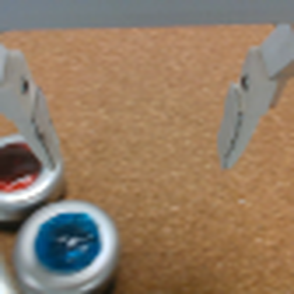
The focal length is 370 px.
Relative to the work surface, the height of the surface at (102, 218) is 1.5 inches.
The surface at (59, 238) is 1.7 inches above the work surface.
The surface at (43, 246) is 1.7 inches above the work surface.
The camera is 10.6 inches above the work surface.
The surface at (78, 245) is 1.6 inches above the work surface.
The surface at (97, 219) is 1.5 inches above the work surface.
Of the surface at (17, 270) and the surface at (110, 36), the surface at (17, 270) is higher.
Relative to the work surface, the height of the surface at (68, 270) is 1.6 inches.
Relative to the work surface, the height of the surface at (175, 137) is 0.0 inches.
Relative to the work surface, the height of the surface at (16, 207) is 1.2 inches.
